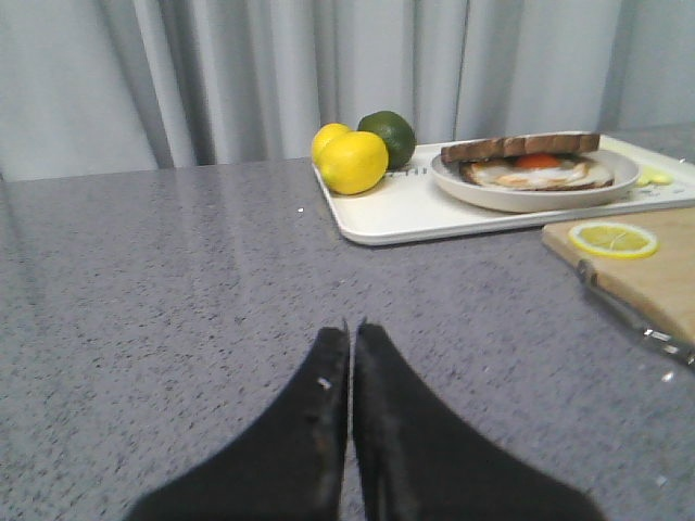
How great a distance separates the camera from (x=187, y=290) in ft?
1.293

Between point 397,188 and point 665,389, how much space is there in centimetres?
35.0

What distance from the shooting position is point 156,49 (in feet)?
2.095

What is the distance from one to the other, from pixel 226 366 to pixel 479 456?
0.841 ft

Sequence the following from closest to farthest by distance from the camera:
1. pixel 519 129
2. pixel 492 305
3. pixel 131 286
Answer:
pixel 492 305 → pixel 131 286 → pixel 519 129

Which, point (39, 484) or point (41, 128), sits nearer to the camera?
point (39, 484)

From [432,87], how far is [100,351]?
21.66 inches

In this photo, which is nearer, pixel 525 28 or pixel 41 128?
pixel 41 128

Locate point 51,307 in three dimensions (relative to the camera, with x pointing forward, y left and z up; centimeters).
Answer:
(38.3, 21.2, -5.1)

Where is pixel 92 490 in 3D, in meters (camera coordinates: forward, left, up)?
(0.233, 0.111, -0.110)

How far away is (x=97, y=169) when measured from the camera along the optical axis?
693mm

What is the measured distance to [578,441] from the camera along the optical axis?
24.2 cm

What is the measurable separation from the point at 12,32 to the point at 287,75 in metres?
0.315

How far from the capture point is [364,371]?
4.10 inches

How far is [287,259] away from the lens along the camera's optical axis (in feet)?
1.409

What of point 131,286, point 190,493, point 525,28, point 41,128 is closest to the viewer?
point 190,493

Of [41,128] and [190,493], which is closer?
[190,493]

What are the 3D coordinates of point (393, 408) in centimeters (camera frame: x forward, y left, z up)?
(8.2, -0.7, -2.7)

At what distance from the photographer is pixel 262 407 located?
273 millimetres

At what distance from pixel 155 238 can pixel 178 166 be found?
23.7cm

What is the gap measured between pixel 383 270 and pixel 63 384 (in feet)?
0.723

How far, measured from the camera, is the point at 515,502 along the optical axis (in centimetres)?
6.0

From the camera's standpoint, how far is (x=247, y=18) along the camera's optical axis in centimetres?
67.8
